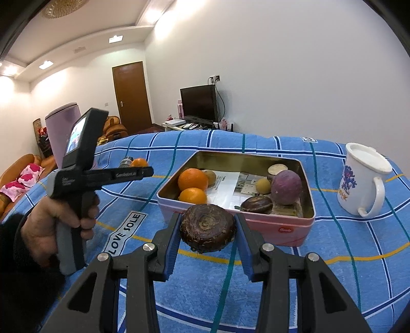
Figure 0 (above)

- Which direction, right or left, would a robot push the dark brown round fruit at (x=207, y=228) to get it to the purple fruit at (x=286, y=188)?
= right
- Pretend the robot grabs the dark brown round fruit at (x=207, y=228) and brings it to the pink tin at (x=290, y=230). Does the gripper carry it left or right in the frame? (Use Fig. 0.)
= right
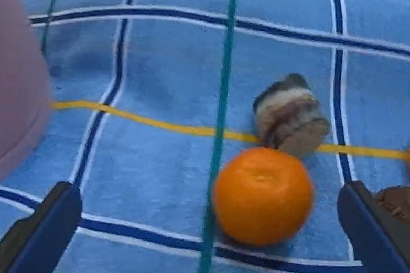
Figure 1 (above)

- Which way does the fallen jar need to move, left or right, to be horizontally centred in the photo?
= left
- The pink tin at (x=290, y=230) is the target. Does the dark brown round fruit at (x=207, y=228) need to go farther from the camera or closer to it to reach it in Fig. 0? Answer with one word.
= farther
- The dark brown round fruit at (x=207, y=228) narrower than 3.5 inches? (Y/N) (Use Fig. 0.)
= Y.
